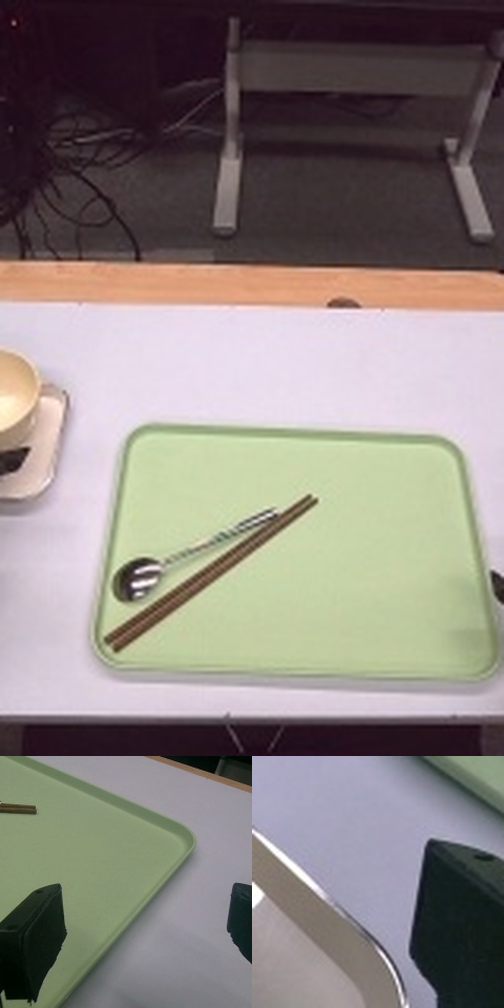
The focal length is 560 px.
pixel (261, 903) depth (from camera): 18.7cm
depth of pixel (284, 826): 20.5cm
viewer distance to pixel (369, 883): 19.8cm
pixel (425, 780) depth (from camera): 22.1cm
